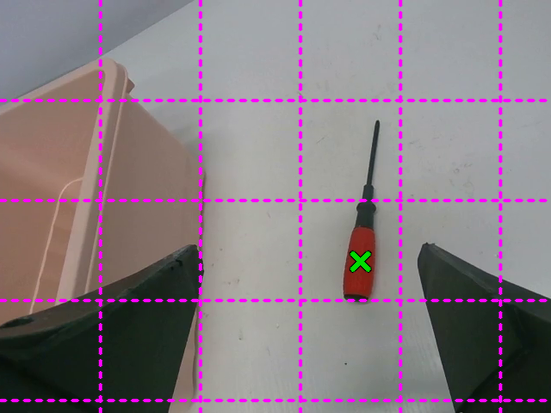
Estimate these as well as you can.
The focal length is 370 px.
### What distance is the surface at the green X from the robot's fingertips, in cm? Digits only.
13.9

